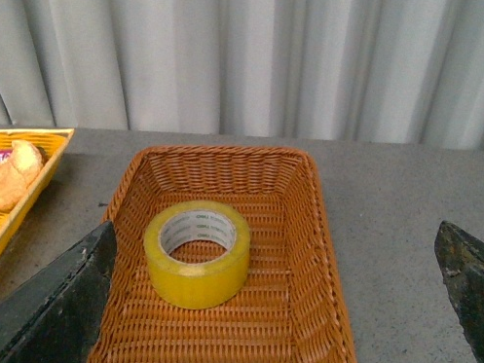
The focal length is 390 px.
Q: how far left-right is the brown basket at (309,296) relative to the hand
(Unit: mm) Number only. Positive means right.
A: +62
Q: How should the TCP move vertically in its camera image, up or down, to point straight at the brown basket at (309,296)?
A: down
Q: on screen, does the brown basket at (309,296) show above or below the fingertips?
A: below
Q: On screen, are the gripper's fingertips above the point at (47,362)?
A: yes
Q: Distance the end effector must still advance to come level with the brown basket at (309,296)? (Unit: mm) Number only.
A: 174
